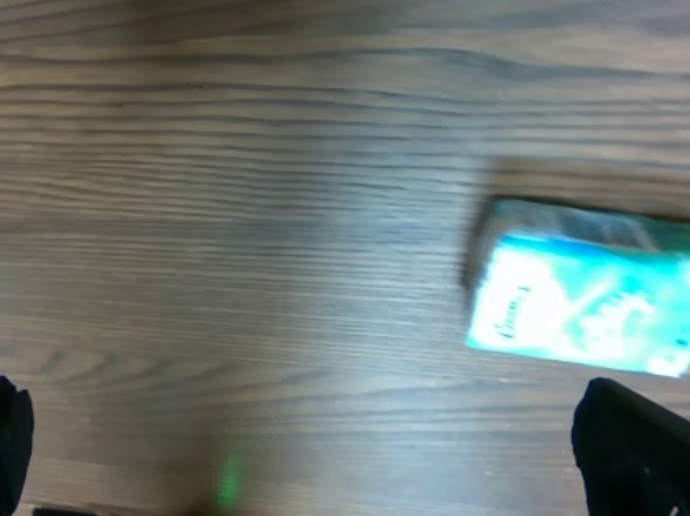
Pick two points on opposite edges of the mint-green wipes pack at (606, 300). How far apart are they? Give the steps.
Actual size ≈ 5.5 cm
Edge pixels: (597, 366), (619, 214)
Size in pixels = sqrt((619 - 597)^2 + (366 - 214)^2) = 154 px
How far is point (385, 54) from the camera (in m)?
0.164
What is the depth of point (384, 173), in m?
0.190
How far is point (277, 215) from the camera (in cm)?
20.9
